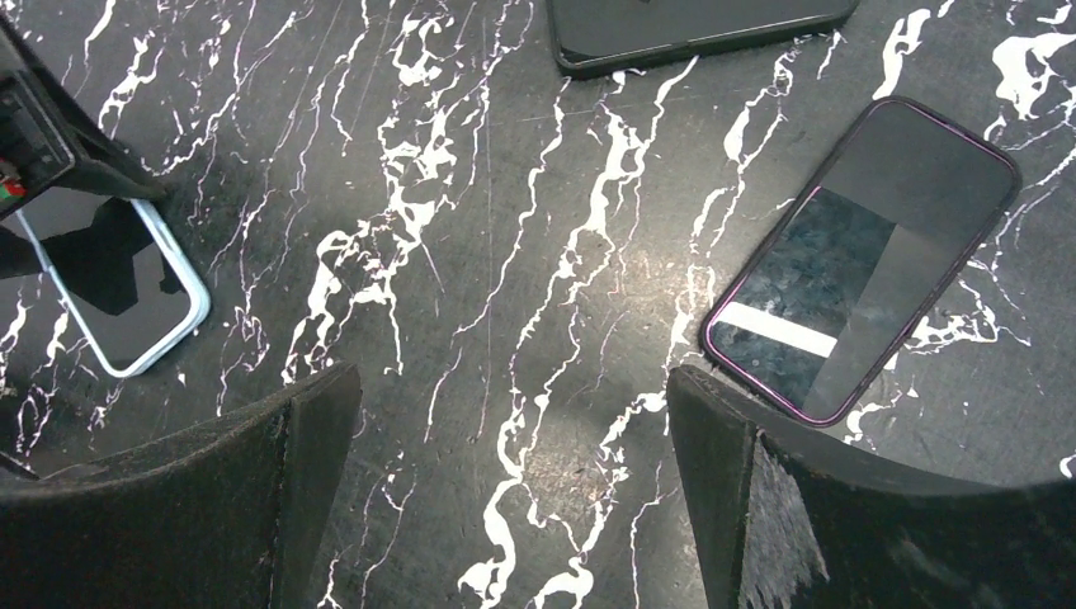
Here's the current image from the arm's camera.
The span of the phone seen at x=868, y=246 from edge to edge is 0.074 metres.
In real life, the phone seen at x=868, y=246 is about 0.151 metres long.
